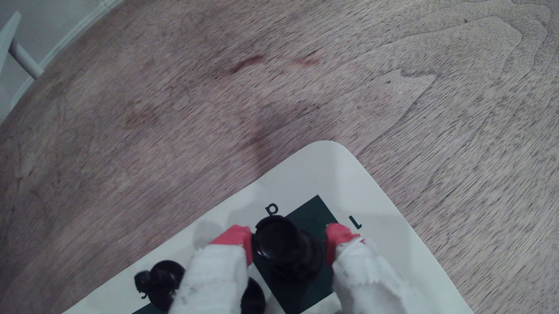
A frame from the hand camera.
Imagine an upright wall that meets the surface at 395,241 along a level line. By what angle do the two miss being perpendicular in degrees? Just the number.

3

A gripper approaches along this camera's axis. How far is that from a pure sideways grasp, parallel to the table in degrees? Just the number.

60

